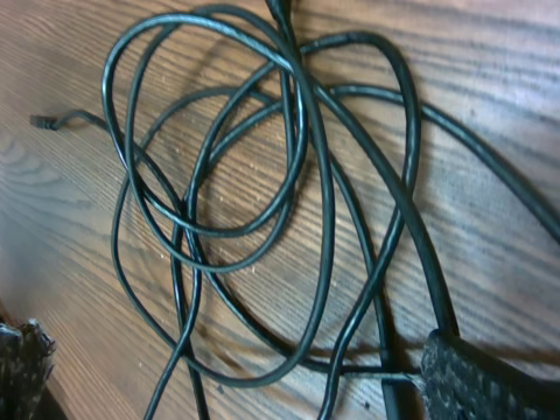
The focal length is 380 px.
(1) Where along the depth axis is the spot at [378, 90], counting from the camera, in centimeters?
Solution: 14.4 centimeters
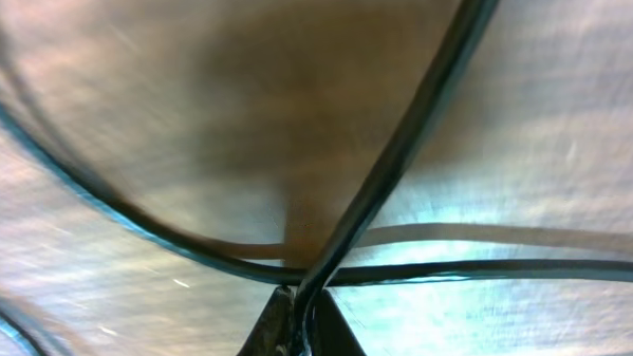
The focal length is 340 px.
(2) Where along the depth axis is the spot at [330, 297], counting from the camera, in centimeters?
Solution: 8.6 centimeters
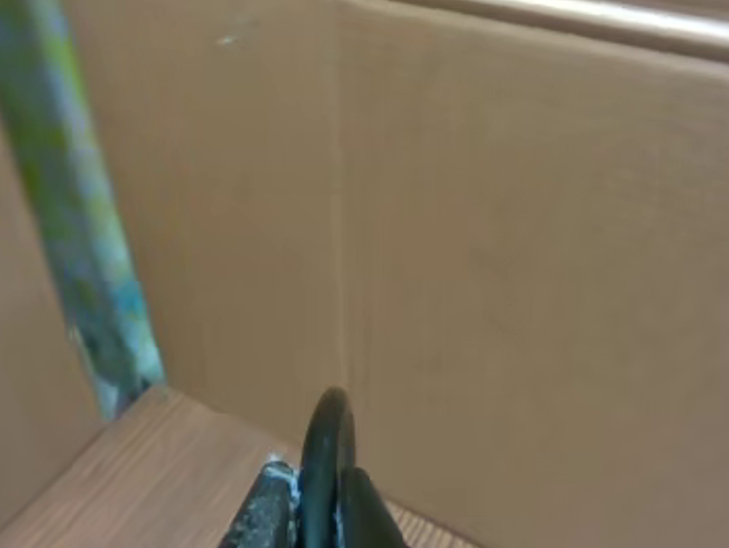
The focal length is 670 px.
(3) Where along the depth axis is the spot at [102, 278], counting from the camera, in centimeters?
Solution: 57.9 centimeters
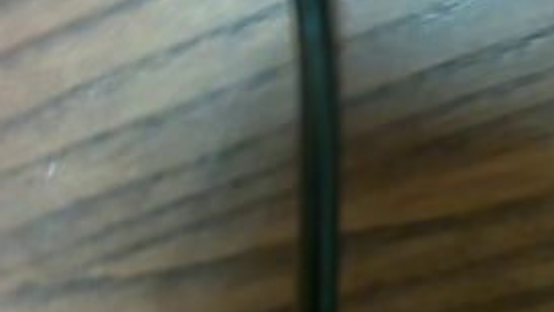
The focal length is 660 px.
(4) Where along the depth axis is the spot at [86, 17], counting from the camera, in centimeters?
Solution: 10.4 centimeters
